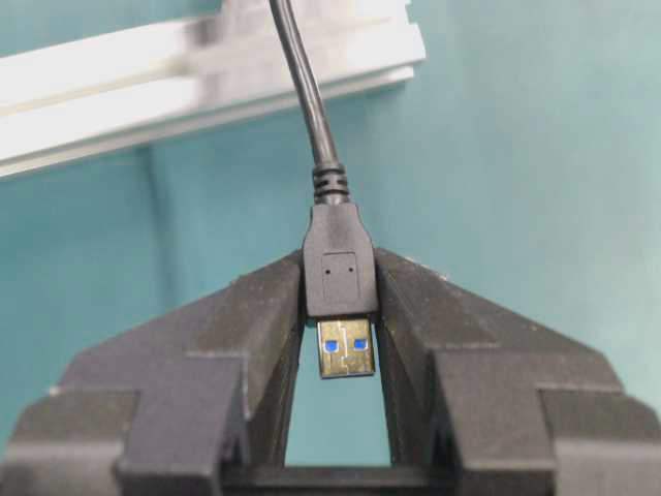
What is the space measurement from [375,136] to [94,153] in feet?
0.323

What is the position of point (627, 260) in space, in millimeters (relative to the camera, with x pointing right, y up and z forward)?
(115, -6, 244)

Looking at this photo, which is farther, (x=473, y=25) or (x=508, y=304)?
(x=473, y=25)

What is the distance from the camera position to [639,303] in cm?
24.3

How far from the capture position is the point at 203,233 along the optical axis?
0.762ft

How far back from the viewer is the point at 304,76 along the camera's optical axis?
149 millimetres

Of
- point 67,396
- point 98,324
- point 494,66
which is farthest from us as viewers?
point 494,66

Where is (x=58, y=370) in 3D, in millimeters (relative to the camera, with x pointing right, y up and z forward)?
(-37, -18, 93)

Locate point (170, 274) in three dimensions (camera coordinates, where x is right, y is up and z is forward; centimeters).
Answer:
(-5.2, -1.1, 23.1)

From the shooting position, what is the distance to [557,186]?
243mm

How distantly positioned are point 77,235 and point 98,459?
147mm

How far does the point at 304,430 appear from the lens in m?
0.231

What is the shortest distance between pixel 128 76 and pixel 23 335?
0.314 feet

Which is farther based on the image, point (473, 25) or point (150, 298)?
point (473, 25)

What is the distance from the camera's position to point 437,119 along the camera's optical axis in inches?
9.49

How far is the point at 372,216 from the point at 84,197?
102 millimetres

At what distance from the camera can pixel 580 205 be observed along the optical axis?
244 millimetres

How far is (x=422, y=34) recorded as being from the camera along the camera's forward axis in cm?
24.2

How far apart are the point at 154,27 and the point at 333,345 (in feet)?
0.425

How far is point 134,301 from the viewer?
0.127 meters

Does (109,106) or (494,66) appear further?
(494,66)

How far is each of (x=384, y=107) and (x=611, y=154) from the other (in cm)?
8.8

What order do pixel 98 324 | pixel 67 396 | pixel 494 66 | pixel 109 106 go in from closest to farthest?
pixel 67 396, pixel 98 324, pixel 109 106, pixel 494 66
